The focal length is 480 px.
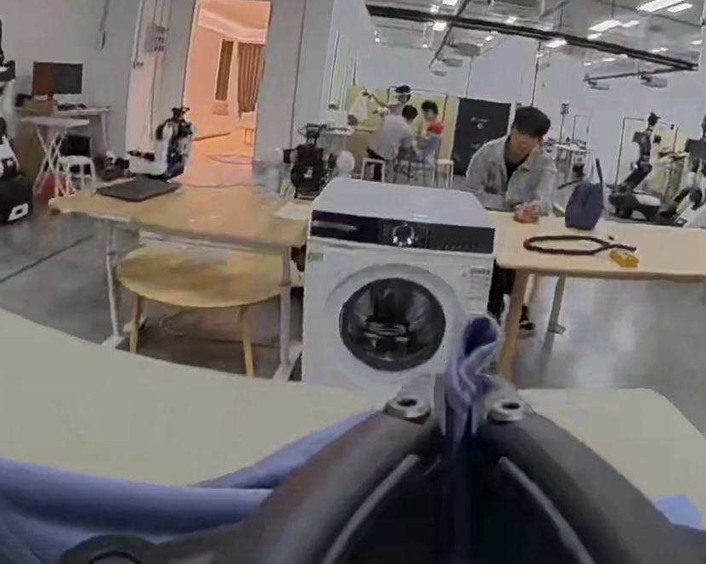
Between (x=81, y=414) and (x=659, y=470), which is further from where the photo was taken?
(x=81, y=414)

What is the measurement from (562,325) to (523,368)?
0.707 meters

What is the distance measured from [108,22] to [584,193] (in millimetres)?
5995

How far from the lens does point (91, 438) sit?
811mm

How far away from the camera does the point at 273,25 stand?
5.688m

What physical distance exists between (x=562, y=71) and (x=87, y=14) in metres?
7.547

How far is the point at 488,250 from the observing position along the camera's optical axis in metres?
1.461

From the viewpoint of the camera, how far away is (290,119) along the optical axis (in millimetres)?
6120

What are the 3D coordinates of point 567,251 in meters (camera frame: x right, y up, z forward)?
(0.736, 0.086, 1.561)

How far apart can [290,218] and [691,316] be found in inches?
113.46

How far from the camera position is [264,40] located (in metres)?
5.839

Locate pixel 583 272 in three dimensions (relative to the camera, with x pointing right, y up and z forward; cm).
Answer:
(73.6, 1.0, 144.5)

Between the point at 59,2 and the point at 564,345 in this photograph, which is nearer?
the point at 564,345

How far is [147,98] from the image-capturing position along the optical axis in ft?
19.180

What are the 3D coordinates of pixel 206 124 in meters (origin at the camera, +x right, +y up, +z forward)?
(-2.113, 2.087, 6.398)

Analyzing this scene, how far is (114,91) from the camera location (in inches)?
213.50

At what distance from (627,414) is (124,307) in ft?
7.820

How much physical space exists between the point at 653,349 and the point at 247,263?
89.35 inches

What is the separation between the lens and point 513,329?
1.623 m

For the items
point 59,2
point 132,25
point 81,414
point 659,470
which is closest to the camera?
point 659,470

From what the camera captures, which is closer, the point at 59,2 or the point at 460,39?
the point at 59,2

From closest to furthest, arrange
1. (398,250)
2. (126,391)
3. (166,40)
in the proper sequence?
(126,391), (398,250), (166,40)

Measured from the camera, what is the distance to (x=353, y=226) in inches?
57.66
